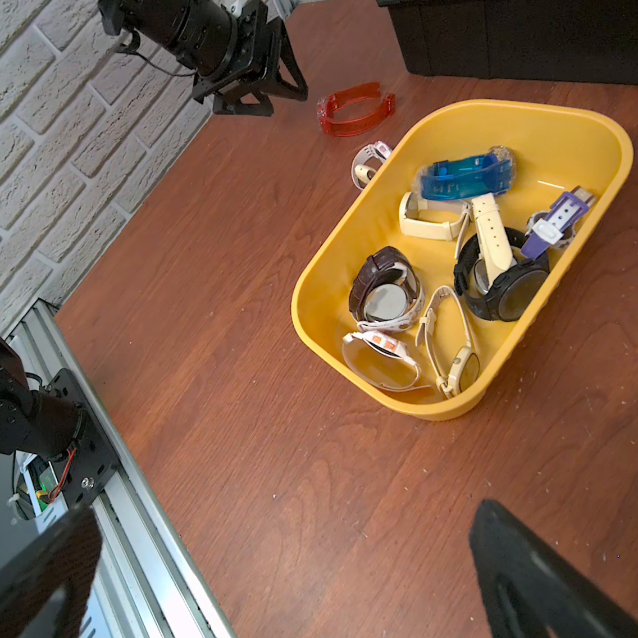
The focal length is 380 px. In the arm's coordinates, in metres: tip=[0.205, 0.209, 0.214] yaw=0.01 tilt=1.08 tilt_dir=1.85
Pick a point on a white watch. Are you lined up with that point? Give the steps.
White watch: pixel (366, 154)
Where the gripper would land if lowered straight down: (428, 549)
Offset right in the image ~ -0.001 m
Offset up in the image ~ 0.365 m
Image right, in the arm's axes = (cos(yaw), sin(yaw)) = (cos(0.01), sin(0.01)) = (1.000, 0.010)
Image up, in the arm's axes = (-sin(yaw), cos(yaw)) = (-0.010, 1.000)
Move = offset right * image right + offset up * image up = -0.001 * (1.000, 0.010) + 0.365 * (-0.010, 1.000) = (-0.005, 0.365) m
Target = tip + move = (0.205, 0.209) + (-0.005, 0.365) = (0.200, 0.574) m
Length of the move = sqrt((-0.005)**2 + 0.365**2) = 0.365 m
Lined up (within 0.02 m)? 0.365 >= 0.02, so no
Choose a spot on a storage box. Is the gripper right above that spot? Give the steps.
Storage box: pixel (525, 109)
Where the gripper would land if lowered straight down: (428, 549)
Offset right in the image ~ 0.134 m
Offset up in the image ~ 0.275 m
Image right, in the arm's axes = (cos(yaw), sin(yaw)) = (cos(0.01), sin(0.01)) = (1.000, 0.010)
Image up, in the arm's axes = (-sin(yaw), cos(yaw)) = (-0.010, 1.000)
Move = offset right * image right + offset up * image up = 0.134 * (1.000, 0.010) + 0.275 * (-0.010, 1.000) = (0.131, 0.276) m
Target = tip + move = (0.205, 0.209) + (0.131, 0.276) = (0.336, 0.485) m
Length of the move = sqrt(0.131**2 + 0.276**2) = 0.306 m
Lined up (within 0.02 m)? 0.306 >= 0.02, so no
